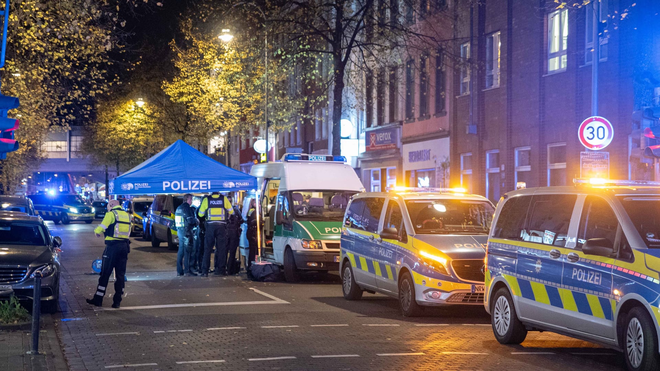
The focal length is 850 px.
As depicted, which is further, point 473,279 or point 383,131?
point 383,131

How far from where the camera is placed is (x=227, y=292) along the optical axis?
1562 cm

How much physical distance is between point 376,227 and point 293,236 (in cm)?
397

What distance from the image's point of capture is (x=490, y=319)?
477 inches

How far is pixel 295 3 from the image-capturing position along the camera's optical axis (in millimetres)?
25500

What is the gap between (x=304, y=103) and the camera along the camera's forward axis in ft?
140

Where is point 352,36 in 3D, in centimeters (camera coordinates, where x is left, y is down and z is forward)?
(-69, -448, 2548)

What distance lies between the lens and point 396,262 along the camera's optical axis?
491 inches

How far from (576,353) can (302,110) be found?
113ft

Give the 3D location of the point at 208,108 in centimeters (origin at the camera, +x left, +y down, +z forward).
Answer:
(630, -402, 4388)

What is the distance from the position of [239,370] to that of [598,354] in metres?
3.98

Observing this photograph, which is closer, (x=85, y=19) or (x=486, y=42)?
(x=85, y=19)

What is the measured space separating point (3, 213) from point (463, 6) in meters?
18.2

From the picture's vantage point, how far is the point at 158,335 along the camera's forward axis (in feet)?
34.7

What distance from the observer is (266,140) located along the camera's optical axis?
32562 mm

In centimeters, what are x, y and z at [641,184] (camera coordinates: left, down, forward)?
(-326, -1, 887)

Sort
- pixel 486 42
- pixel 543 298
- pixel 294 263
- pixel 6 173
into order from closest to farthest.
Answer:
1. pixel 543 298
2. pixel 294 263
3. pixel 486 42
4. pixel 6 173

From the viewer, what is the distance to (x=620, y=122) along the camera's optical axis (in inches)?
805

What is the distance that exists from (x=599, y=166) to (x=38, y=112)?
27.2 meters

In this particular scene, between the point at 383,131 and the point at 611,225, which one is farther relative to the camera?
the point at 383,131

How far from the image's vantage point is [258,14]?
2652 cm

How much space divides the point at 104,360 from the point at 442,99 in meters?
23.1

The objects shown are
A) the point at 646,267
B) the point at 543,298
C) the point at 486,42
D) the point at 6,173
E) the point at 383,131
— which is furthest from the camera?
the point at 6,173
